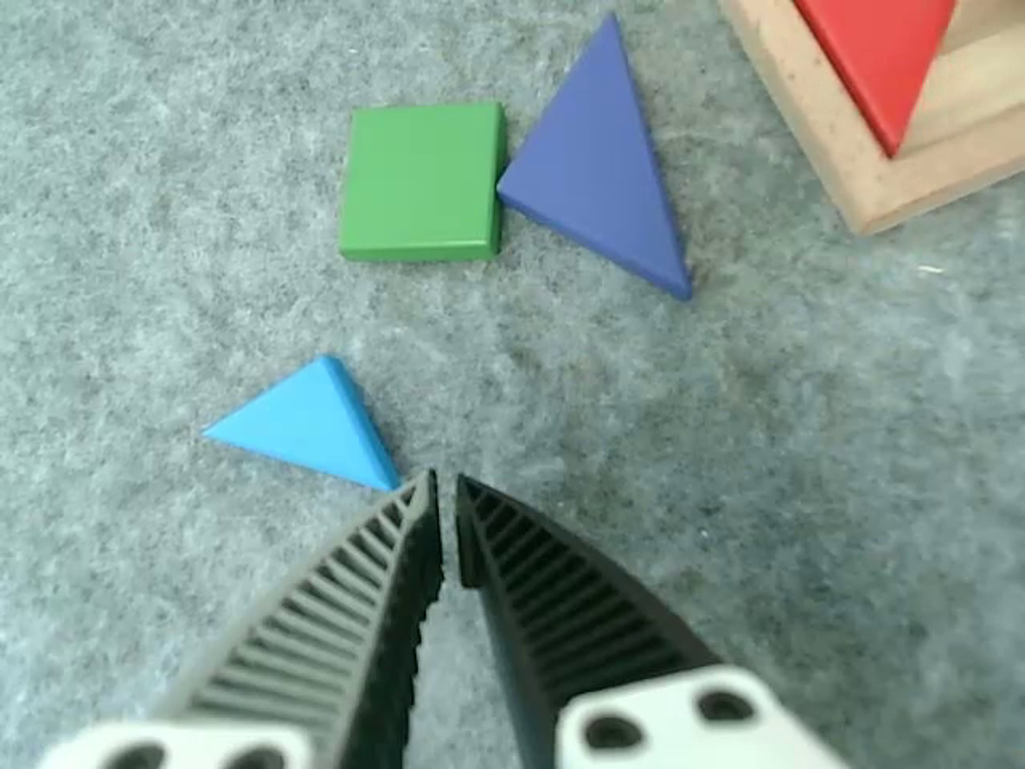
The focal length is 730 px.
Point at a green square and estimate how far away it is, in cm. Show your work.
Position in the image: (420, 180)
Opposite edges: (422, 106), (422, 261)
Size in pixels = 261 - 106 = 155 px
Actual size ≈ 3.6 cm
Distance = focal length × actual size / size in pixels = 730 × 3.6 / 155 = 17.0 cm
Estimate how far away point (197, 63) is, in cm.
18.7
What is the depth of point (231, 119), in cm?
18.1
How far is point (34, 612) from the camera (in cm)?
16.1
